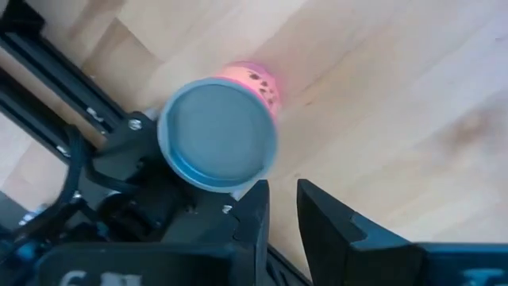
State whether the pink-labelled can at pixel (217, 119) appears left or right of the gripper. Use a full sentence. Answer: Relative to the end effector, the pink-labelled can at pixel (217, 119) falls on the left.
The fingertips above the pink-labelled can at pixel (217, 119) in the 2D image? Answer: No.
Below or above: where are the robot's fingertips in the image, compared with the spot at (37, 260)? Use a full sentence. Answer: In the image, the robot's fingertips are above the spot at (37, 260).
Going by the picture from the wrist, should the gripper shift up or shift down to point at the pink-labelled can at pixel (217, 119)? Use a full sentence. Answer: In the gripper's camera frame, the direction toward the pink-labelled can at pixel (217, 119) is up.
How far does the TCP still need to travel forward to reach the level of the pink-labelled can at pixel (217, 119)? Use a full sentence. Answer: For the fingertips to be even with the pink-labelled can at pixel (217, 119), the arm must advance 3.7 cm.
